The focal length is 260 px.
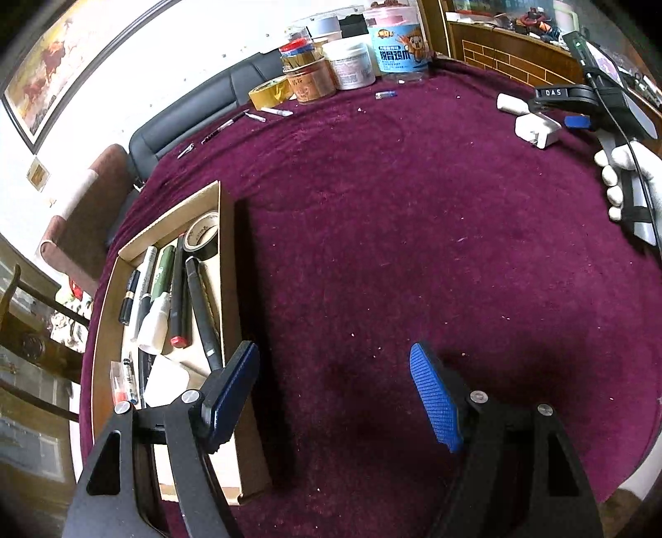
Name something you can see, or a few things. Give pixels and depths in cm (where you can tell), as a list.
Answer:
- tape roll (200,237)
- cardboard tray (224,265): 19.1 cm
- maroon counter (394,248): 18.8 cm

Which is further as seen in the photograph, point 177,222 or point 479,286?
point 177,222

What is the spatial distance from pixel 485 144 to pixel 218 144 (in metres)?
0.476

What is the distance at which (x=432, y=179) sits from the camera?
0.702 ft

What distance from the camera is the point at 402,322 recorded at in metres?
0.158

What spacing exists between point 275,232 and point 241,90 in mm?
1362

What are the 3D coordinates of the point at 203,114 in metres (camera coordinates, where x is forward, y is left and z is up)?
(1.085, 0.735, 0.941)

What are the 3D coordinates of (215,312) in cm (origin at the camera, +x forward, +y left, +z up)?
(20.4, 10.2, -2.9)

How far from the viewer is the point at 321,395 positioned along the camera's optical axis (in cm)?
14.8

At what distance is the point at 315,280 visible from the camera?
0.194m

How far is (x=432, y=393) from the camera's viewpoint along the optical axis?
0.279 feet

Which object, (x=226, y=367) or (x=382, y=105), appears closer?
(x=226, y=367)

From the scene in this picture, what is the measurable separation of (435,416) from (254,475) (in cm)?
11.0

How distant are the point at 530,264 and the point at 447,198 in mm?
92

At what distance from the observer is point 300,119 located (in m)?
0.369

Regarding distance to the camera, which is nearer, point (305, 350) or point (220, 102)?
point (305, 350)

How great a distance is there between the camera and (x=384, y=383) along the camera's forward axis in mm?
142

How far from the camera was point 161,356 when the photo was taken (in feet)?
0.536
